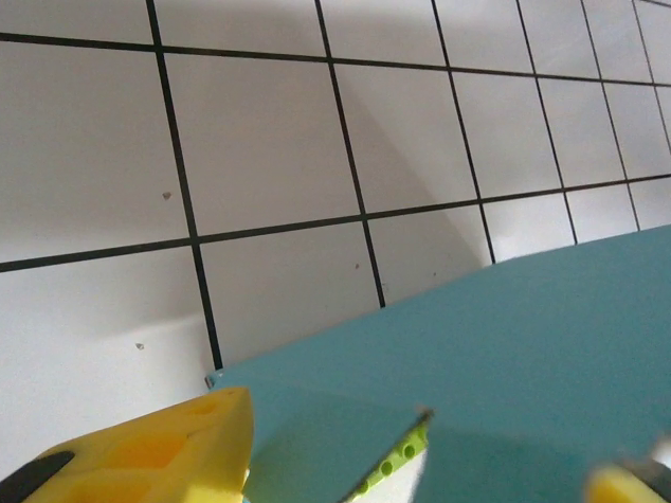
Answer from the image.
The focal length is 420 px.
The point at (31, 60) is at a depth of 18.5 cm.
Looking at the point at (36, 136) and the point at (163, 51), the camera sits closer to the point at (36, 136).
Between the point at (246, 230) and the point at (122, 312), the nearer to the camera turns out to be the point at (122, 312).
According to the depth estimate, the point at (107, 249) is 18.7 cm from the camera.
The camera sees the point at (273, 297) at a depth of 22.0 cm.
